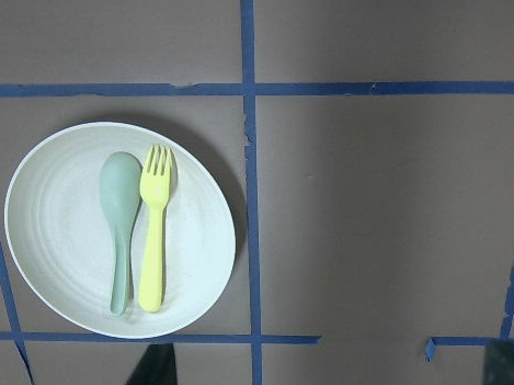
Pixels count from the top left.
The spoon located at (121, 171) and the round off-white plate located at (59, 241) are 0.095 metres apart.
For the round off-white plate located at (59, 241), the width is 0.196 metres.
The camera is separated from the fork located at (155, 182) by 0.427 metres.
